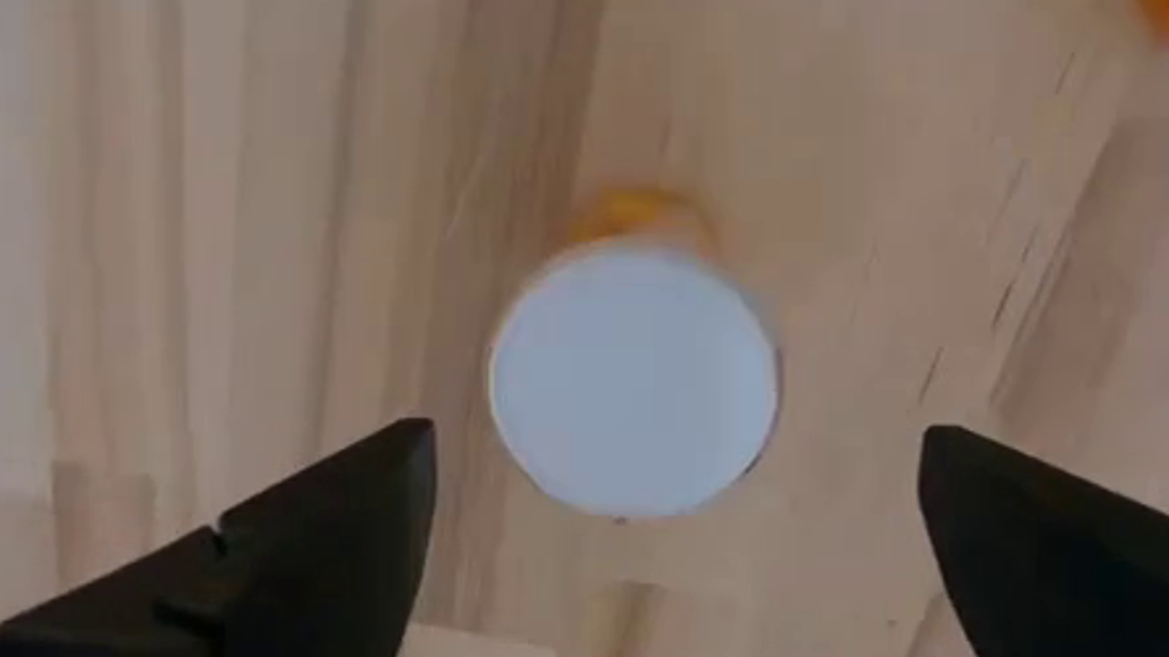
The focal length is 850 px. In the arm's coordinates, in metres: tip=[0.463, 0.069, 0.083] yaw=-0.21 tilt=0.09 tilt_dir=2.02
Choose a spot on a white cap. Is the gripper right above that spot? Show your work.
White cap: pixel (634, 377)
Spot straight below the gripper: (691, 386)
Offset right in the image ≈ -0.009 m
Offset up in the image ≈ 0.001 m
Image right, in the arm's axes = (cos(yaw), sin(yaw)) = (cos(-0.21), sin(-0.21)) = (0.978, -0.208)
Image up, in the arm's axes = (-sin(yaw), cos(yaw)) = (0.208, 0.978)
Move = offset right · image right + offset up · image up = -0.009 · (0.978, -0.208) + 0.001 · (0.208, 0.978) = (-0.009, 0.003) m
New position = tip + move = (0.463, 0.069) + (-0.009, 0.003) = (0.454, 0.072) m
Length of the move = √((-0.009)² + 0.003²) = 0.009 m
Lined up (within 0.02 m)? 0.009 < 0.02, so yes
